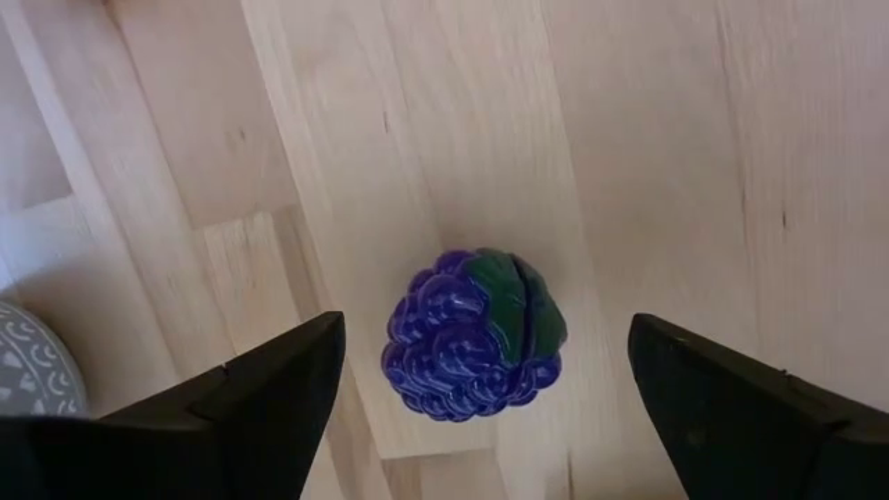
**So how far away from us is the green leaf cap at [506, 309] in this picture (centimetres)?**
Estimated at 11.4 centimetres.

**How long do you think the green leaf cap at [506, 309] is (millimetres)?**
I'd say 33 millimetres.

